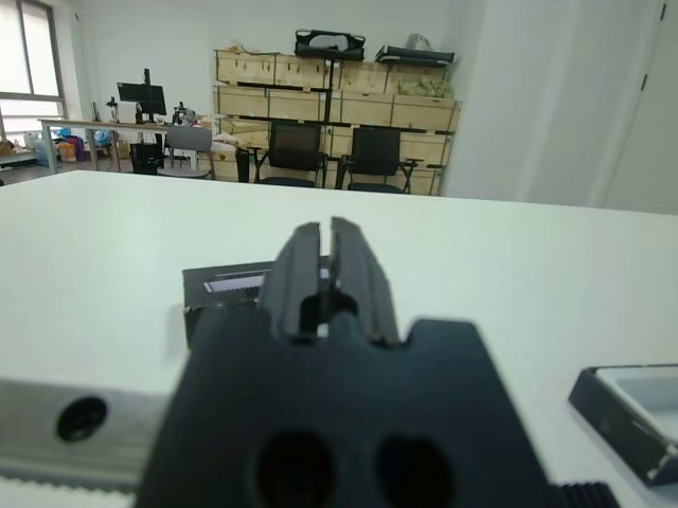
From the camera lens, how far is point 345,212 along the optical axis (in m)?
0.487

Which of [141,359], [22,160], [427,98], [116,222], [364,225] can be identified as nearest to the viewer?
[141,359]

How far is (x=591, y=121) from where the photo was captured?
2114 mm

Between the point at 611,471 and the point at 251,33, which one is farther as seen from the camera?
the point at 251,33

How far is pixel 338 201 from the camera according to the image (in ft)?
1.811

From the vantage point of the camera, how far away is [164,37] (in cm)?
309.4

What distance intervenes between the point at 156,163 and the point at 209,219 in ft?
8.937

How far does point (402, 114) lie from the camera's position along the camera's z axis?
2427 millimetres

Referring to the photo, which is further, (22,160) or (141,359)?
(22,160)

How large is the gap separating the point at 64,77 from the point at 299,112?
304.5cm

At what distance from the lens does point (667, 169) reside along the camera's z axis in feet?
5.867

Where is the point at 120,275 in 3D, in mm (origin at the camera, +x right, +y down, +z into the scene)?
(-153, 16, 239)

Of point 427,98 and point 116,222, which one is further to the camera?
point 427,98

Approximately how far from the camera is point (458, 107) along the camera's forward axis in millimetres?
2316

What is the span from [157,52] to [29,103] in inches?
64.87

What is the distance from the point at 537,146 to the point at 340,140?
1406 mm

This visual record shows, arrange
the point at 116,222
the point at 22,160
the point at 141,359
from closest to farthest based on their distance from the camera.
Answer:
the point at 141,359 → the point at 116,222 → the point at 22,160

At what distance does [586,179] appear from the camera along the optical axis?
222.4 cm

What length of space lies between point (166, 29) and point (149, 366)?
398.0 cm

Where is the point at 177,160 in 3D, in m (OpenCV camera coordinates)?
(-1.206, -0.804, 2.637)

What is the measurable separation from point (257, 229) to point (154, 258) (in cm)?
13.1

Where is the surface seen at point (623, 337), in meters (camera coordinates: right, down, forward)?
(0.212, 0.057, 0.214)

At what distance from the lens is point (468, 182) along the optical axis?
92.84 inches
